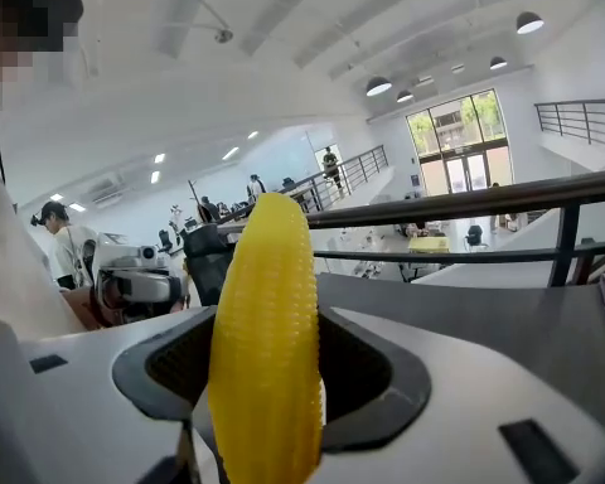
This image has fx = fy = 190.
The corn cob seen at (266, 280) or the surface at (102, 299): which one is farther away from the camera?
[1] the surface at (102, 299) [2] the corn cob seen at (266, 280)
1
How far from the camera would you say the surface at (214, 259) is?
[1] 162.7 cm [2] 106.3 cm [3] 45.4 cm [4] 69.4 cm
2
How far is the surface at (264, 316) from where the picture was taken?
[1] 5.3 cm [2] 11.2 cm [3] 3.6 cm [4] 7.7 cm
4
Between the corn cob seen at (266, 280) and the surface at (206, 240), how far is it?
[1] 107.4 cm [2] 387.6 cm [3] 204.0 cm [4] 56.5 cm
1
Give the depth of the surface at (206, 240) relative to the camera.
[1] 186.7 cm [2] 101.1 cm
2
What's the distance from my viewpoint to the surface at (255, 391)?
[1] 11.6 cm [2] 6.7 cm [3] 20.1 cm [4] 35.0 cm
2
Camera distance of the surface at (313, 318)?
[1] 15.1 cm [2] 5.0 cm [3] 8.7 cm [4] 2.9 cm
3
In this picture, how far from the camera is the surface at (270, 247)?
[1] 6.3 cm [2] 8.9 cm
2
